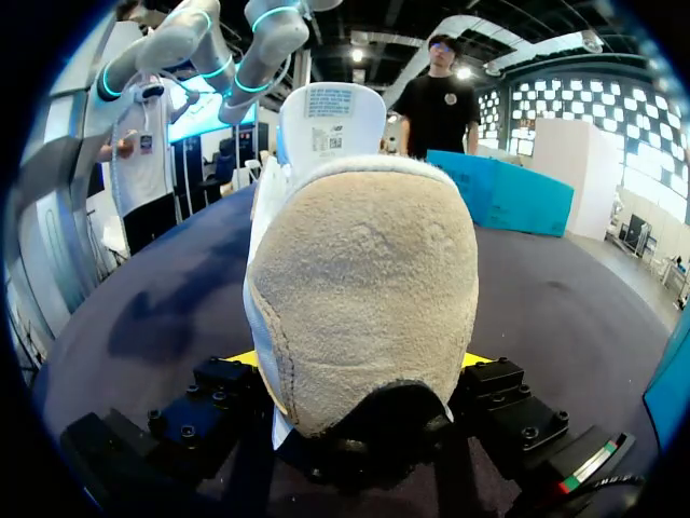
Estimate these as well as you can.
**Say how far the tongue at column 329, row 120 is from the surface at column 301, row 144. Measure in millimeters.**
26 millimeters

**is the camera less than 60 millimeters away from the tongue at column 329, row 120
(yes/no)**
no

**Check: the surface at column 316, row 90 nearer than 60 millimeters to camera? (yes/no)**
no

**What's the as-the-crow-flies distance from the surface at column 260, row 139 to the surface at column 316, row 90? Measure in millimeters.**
5120 millimeters

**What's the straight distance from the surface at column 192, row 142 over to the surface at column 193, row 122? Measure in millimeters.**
819 millimeters

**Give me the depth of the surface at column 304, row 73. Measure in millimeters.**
4419 millimeters

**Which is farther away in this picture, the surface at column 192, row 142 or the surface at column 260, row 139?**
the surface at column 260, row 139

